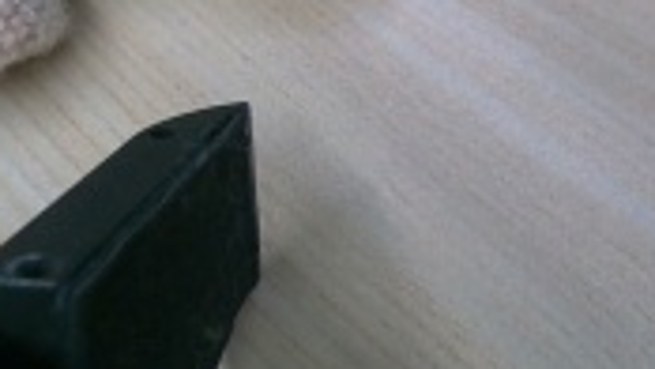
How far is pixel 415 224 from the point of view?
0.106m

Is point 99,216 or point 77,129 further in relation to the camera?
point 77,129

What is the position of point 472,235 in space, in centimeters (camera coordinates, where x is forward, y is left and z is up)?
(10.4, -1.9, -0.7)

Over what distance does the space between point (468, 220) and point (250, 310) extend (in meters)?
0.029

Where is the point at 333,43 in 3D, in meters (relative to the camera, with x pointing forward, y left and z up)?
(0.119, -0.001, 0.020)

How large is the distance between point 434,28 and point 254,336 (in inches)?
1.90

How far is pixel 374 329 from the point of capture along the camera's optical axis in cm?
10.3

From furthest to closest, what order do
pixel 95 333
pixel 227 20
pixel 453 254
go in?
pixel 227 20, pixel 453 254, pixel 95 333

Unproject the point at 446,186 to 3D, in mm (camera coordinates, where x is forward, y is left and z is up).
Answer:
(107, -16, 0)

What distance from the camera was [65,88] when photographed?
125 millimetres

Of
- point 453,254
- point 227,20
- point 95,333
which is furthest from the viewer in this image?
point 227,20

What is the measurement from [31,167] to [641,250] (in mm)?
82

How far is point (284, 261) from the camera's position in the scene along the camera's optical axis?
0.108m

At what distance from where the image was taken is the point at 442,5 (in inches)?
4.64

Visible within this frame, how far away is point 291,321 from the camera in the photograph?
0.105 meters

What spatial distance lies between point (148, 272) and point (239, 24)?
2.38 inches

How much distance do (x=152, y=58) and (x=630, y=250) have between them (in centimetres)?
7.2

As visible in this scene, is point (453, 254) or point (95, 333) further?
point (453, 254)

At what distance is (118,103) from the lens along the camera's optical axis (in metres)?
0.122

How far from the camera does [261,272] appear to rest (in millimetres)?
108

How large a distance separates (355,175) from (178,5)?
40 millimetres

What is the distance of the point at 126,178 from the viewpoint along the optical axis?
7.6 centimetres
